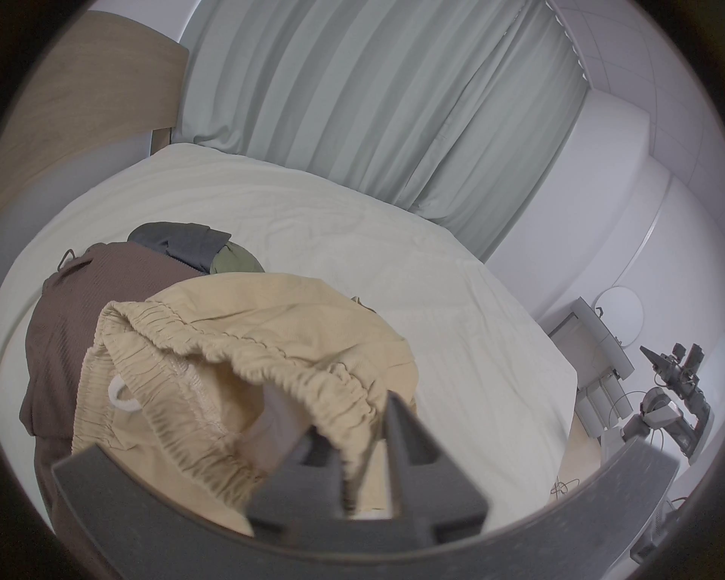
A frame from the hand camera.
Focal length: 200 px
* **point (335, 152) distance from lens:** 93.9cm
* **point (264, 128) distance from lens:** 73.2cm
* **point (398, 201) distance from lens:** 128.1cm
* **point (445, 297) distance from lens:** 51.0cm
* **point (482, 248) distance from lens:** 185.4cm
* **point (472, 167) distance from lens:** 117.6cm
